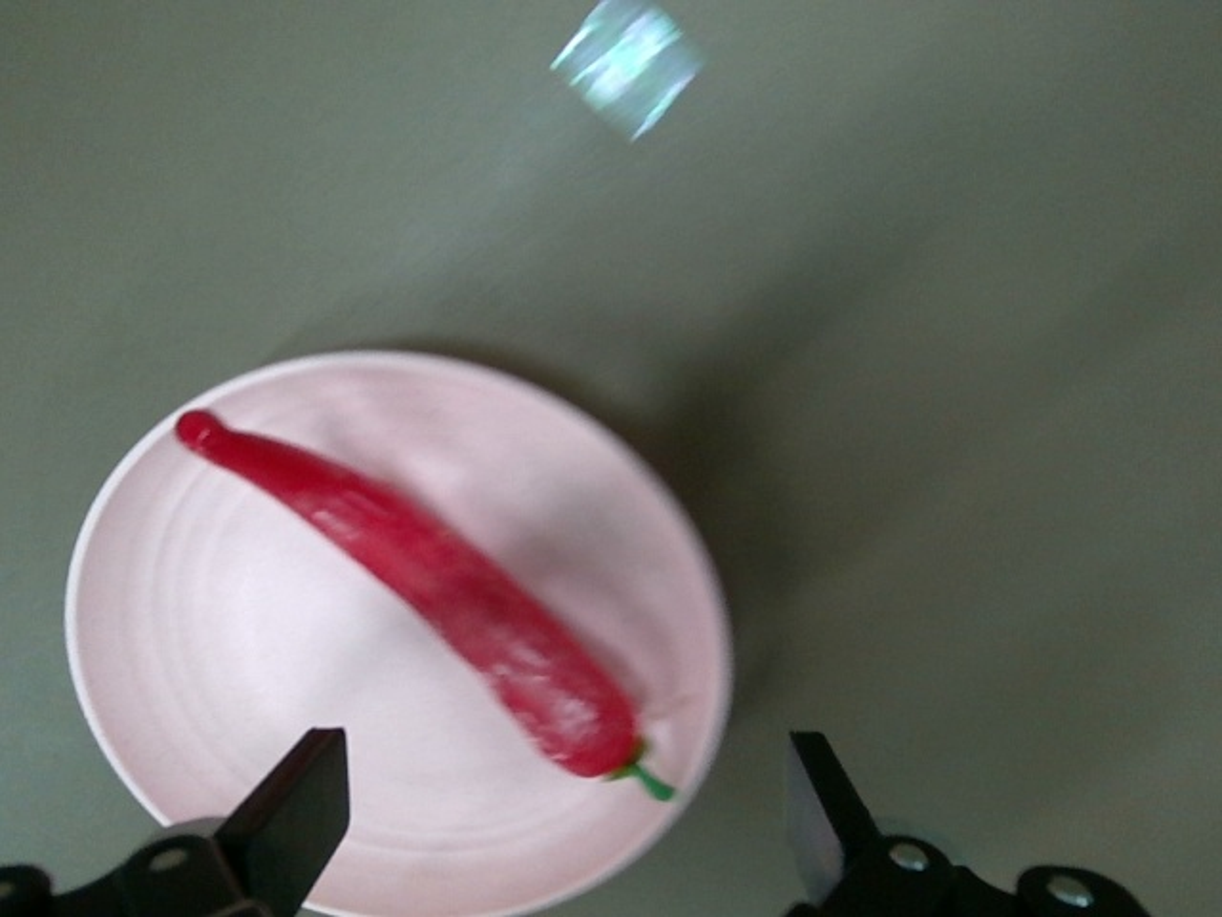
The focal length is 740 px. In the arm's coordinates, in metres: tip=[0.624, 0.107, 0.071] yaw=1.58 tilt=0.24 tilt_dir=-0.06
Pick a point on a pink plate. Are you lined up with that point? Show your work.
Pink plate: at (226, 635)
Spot straight below the gripper: (587, 591)
Offset right in the picture ≈ -0.119 m
Offset up in the picture ≈ -0.016 m
Picture right, in the arm's axes = (cos(yaw), sin(yaw)) = (cos(1.58), sin(1.58)) = (-0.009, 1.000)
Picture up, in the arm's axes = (-sin(yaw), cos(yaw)) = (-1.000, -0.009)
Move = offset right * picture right + offset up * picture up = -0.119 * (-0.009, 1.000) + (-0.016) * (-1.000, -0.009) = (0.017, -0.119) m
Target = tip + move = (0.624, 0.107) + (0.017, -0.119) = (0.641, -0.012) m
Distance to move = sqrt(0.017^2 + (-0.119)^2) = 0.120 m
Lined up (within 0.02 m)? 0.120 >= 0.02, so no
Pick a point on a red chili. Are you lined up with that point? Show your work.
Red chili: at (558, 692)
Spot straight below the gripper: (587, 591)
Offset right in the picture ≈ -0.008 m
Offset up in the picture ≈ -0.022 m
Picture right, in the arm's axes = (cos(yaw), sin(yaw)) = (cos(1.58), sin(1.58)) = (-0.009, 1.000)
Picture up, in the arm's axes = (-sin(yaw), cos(yaw)) = (-1.000, -0.009)
Move = offset right * picture right + offset up * picture up = -0.008 * (-0.009, 1.000) + (-0.022) * (-1.000, -0.009) = (0.022, -0.008) m
Target = tip + move = (0.624, 0.107) + (0.022, -0.008) = (0.646, 0.099) m
Distance to move = sqrt(0.022^2 + (-0.008)^2) = 0.023 m
Lined up (within 0.02 m)? 0.023 >= 0.02, so no
